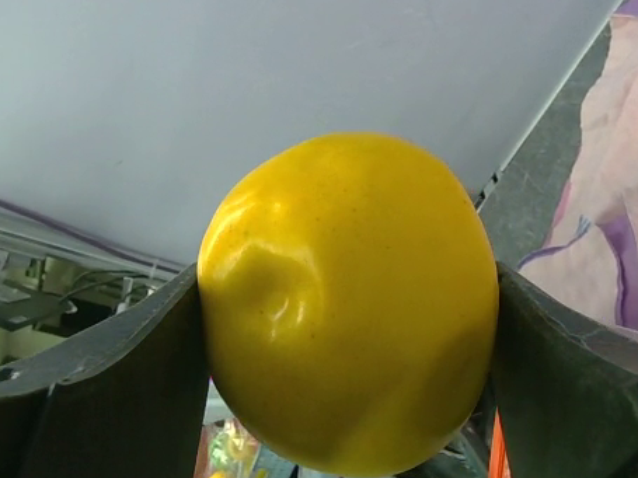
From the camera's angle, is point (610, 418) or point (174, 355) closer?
point (610, 418)

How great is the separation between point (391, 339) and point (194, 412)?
0.05 meters

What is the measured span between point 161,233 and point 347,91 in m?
0.35

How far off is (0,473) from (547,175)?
55.3 centimetres

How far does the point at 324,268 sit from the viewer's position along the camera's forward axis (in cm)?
10.6

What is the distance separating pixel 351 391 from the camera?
0.11 m

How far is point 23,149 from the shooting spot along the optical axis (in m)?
0.72

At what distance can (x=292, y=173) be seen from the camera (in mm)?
117

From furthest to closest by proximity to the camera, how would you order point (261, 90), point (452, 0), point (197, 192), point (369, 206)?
point (197, 192), point (261, 90), point (452, 0), point (369, 206)

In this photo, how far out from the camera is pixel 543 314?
0.333 feet

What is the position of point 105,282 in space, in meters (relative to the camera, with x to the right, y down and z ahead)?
(-0.318, 0.064, 0.850)

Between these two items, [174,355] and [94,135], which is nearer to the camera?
[174,355]

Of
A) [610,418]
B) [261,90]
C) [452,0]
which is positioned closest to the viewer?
[610,418]

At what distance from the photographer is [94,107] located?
26.86 inches

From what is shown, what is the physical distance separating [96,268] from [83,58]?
0.32 meters

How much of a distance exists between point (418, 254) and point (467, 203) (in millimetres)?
21

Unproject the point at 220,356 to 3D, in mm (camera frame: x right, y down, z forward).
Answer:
(-21, 25, 121)

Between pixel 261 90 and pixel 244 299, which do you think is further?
pixel 261 90

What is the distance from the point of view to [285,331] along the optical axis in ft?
0.36

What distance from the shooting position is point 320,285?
0.346ft

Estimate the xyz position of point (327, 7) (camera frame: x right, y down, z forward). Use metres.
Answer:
(0.010, -0.259, 0.597)

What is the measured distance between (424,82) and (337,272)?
0.59 meters

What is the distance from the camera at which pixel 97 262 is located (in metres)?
0.82
